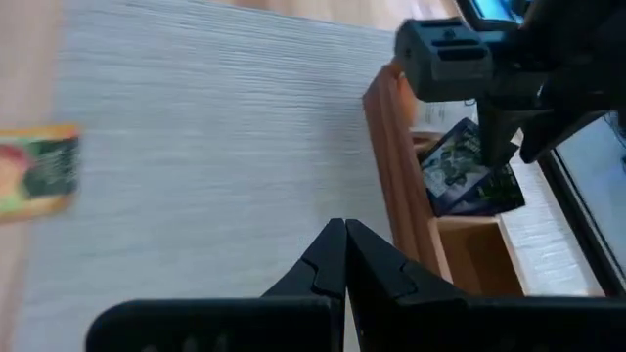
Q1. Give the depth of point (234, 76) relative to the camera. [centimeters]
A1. 30.3 cm.

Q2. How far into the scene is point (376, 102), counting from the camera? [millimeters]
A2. 322 mm.

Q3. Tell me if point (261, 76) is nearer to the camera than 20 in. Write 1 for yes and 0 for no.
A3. 1

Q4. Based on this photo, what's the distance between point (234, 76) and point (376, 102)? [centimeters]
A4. 14.2 cm.

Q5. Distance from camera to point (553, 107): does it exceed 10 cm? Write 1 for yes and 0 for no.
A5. 1

